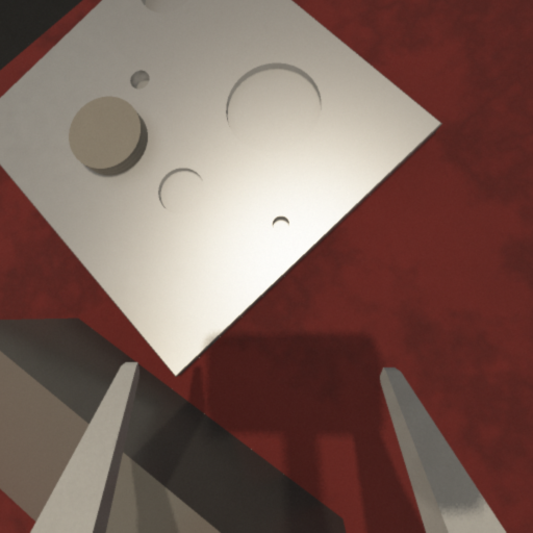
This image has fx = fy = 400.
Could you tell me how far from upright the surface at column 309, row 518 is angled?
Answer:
0°
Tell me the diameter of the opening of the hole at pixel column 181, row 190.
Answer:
2 cm
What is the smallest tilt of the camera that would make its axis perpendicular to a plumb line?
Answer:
82°
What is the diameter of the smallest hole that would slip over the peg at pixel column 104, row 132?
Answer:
4 cm
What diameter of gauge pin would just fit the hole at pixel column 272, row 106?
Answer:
5 cm
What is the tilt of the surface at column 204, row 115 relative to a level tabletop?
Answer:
0°
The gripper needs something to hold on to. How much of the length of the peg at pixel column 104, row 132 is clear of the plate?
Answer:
1 cm
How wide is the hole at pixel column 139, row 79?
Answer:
1 cm
